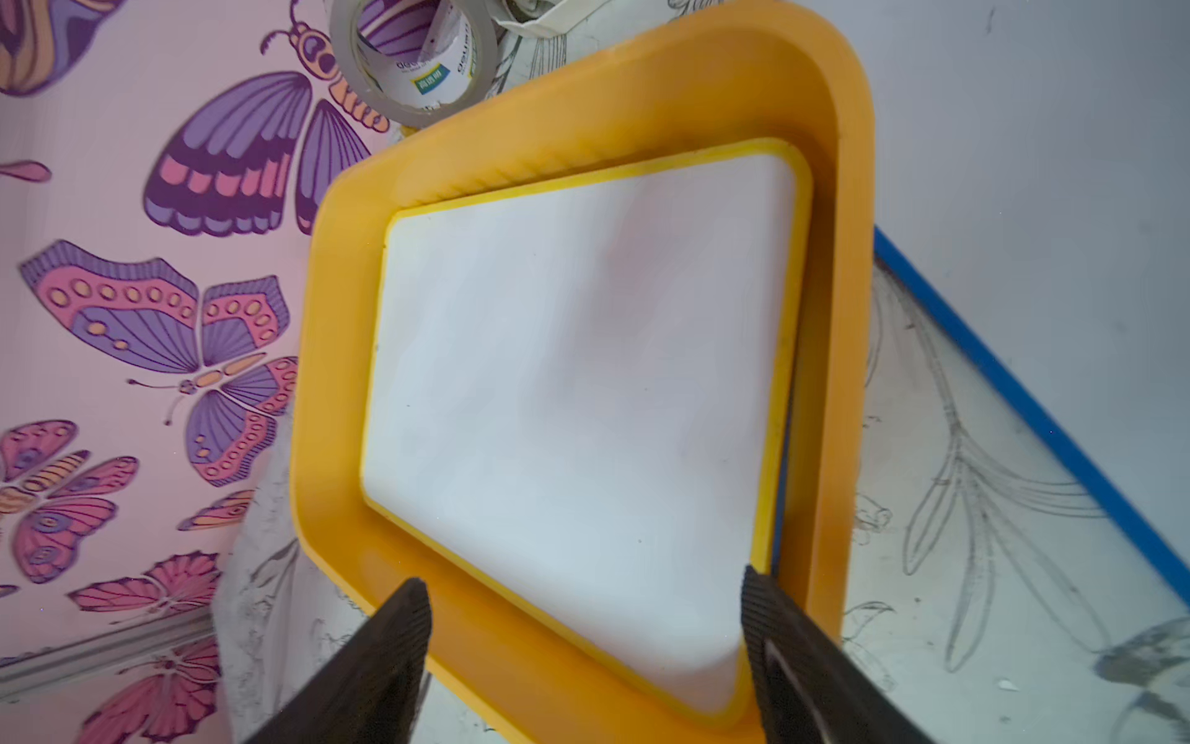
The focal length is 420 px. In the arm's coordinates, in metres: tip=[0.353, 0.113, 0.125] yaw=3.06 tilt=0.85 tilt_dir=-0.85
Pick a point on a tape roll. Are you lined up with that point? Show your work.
Tape roll: at (415, 91)
Spot straight below the gripper: (731, 520)
Error right in the picture ≈ -0.223 m
Error up in the picture ≈ 0.258 m
Picture right, in the arm's axes = (cos(yaw), sin(yaw)) = (cos(3.06), sin(3.06)) = (-0.997, 0.082)
Picture up, in the arm's axes = (-sin(yaw), cos(yaw)) = (-0.082, -0.997)
Move = error right × picture right + error up × picture up = -0.223 × (-0.997, 0.082) + 0.258 × (-0.082, -0.997) = (0.201, -0.276) m
Goal = tip + move = (0.353, 0.113) + (0.201, -0.276) = (0.554, -0.163) m
Length of the move = √(0.201² + (-0.276)²) = 0.341 m
Lined up (within 0.02 m)? 0.341 ≥ 0.02, so no
